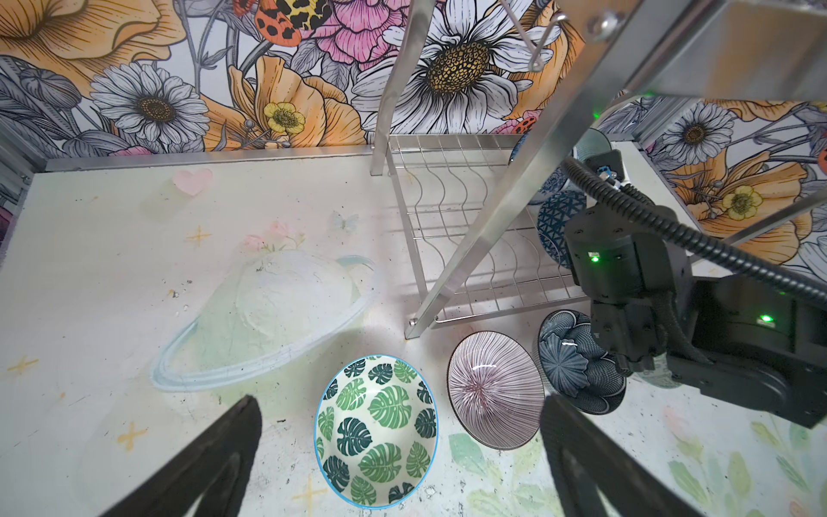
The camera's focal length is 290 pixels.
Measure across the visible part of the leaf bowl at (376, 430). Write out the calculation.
Actual span ~ 12.2 cm
Edge pixels: (314, 423), (437, 440)
Span in pixels = sqrt((437 - 314)**2 + (440 - 423)**2) = 124 px
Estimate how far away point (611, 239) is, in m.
0.212
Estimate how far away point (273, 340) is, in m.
0.353
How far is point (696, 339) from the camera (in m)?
0.203
